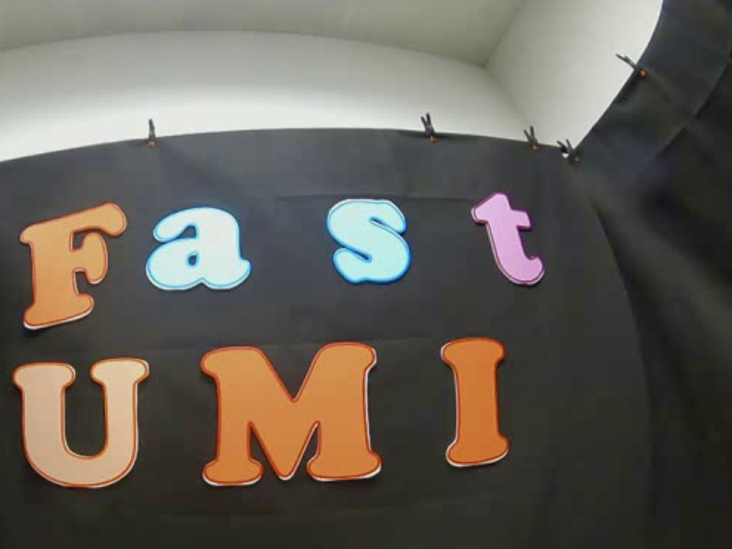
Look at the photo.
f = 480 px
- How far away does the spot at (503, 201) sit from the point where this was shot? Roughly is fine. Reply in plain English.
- The spot at (503, 201) sits 140 cm from the camera.
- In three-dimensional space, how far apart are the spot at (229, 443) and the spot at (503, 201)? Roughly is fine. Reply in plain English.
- The distance from the spot at (229, 443) to the spot at (503, 201) is 108 cm.
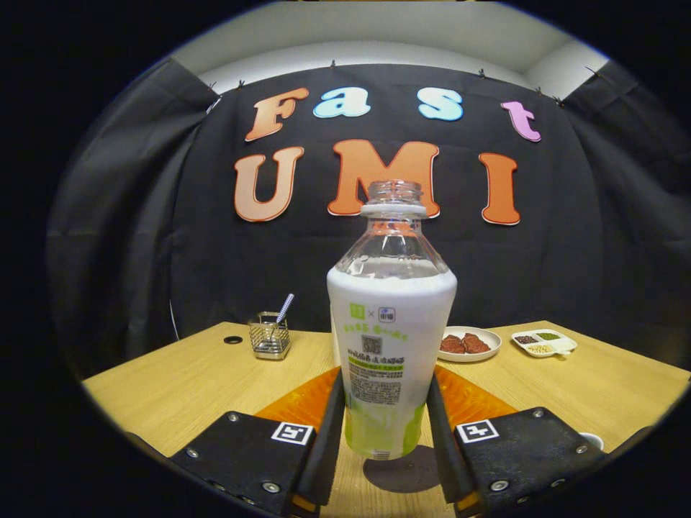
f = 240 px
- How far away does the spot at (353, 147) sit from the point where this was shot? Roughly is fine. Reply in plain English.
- The spot at (353, 147) sits 70 cm from the camera.
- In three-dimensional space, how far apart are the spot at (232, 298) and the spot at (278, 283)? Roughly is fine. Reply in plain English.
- The distance from the spot at (232, 298) to the spot at (278, 283) is 21 cm.
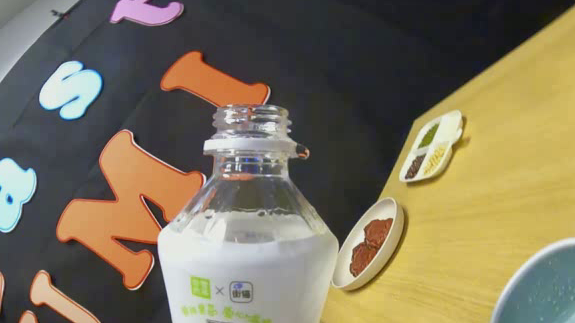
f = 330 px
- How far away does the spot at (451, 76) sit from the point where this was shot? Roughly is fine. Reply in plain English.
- The spot at (451, 76) sits 98 cm from the camera.
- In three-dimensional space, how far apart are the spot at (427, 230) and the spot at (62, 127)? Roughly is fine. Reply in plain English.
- The distance from the spot at (427, 230) to the spot at (62, 127) is 94 cm.
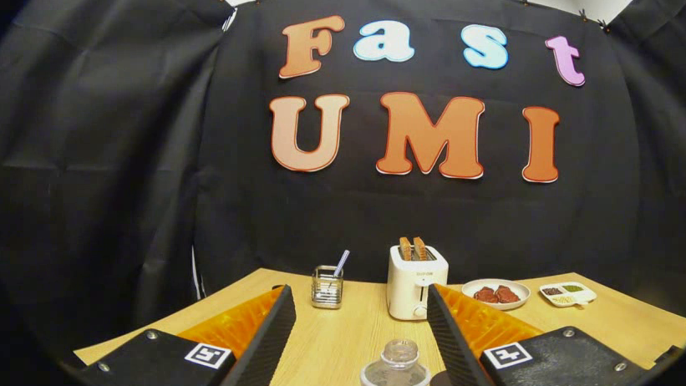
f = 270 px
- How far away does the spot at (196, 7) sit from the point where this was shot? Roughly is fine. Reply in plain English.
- The spot at (196, 7) sits 76 cm from the camera.
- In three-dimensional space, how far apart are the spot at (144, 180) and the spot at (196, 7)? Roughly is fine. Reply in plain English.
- The distance from the spot at (144, 180) to the spot at (196, 7) is 84 cm.
